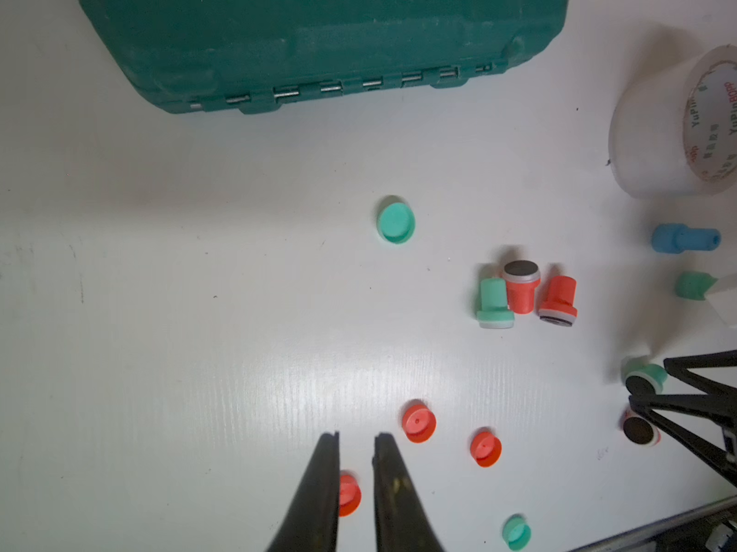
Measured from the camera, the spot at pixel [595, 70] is 25.5 cm away.
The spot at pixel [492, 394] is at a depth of 26.8 cm.
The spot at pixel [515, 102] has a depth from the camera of 23.7 cm.
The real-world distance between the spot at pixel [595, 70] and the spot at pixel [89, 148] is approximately 35.9 cm.
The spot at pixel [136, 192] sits 17.1 cm from the camera.
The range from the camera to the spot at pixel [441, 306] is 24.1 cm.
